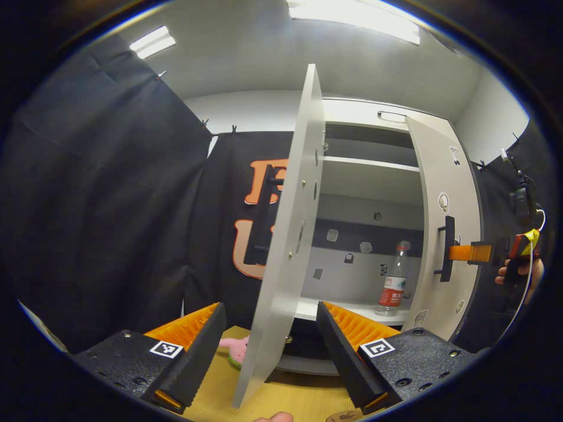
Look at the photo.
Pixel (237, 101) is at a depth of 155.6 cm.
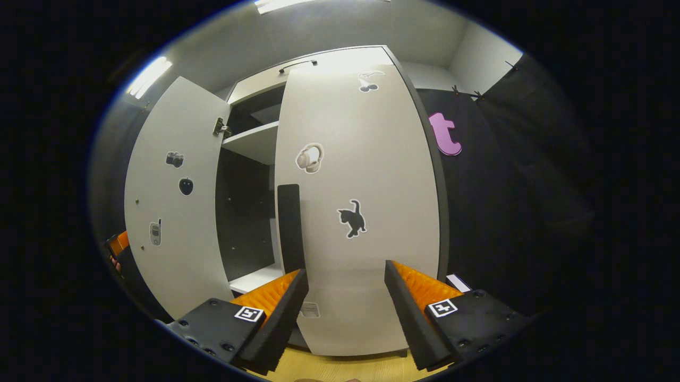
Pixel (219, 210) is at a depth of 36.9 cm.
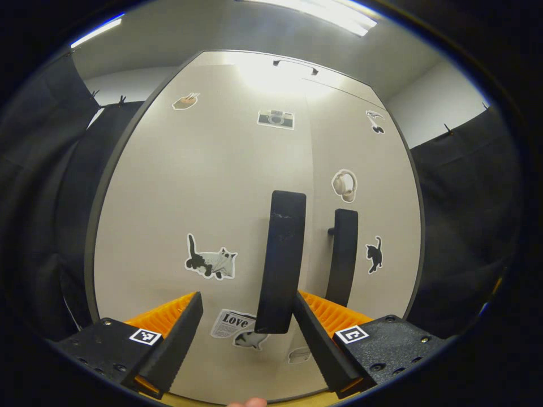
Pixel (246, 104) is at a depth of 23.8 cm.
